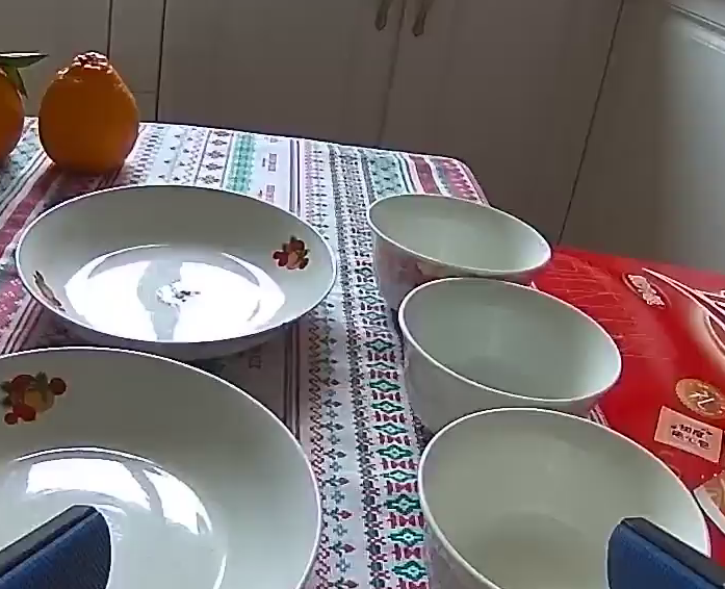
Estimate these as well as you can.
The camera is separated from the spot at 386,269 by 45.2 centimeters.
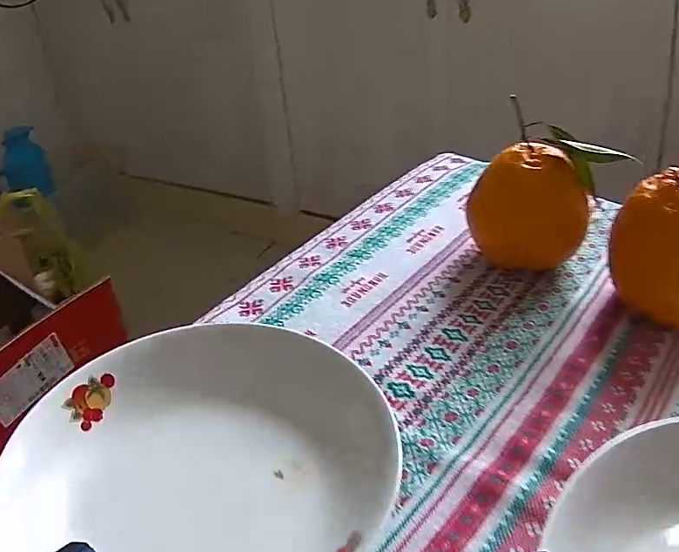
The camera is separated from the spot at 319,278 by 41.8 centimeters.
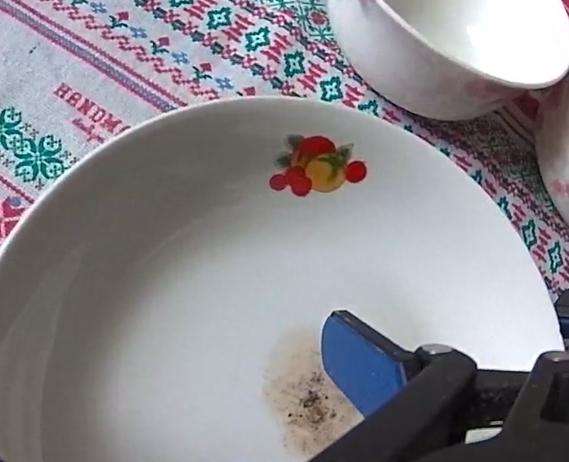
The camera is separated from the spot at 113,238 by 14.5 centimeters.
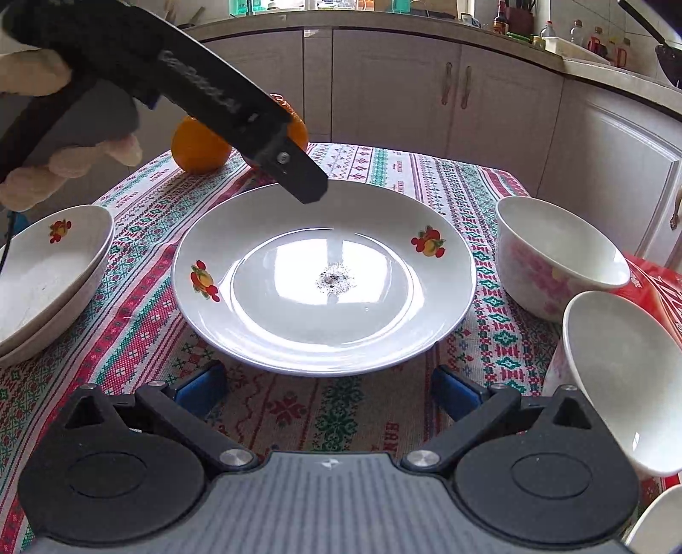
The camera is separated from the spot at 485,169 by 41.6 centimeters.
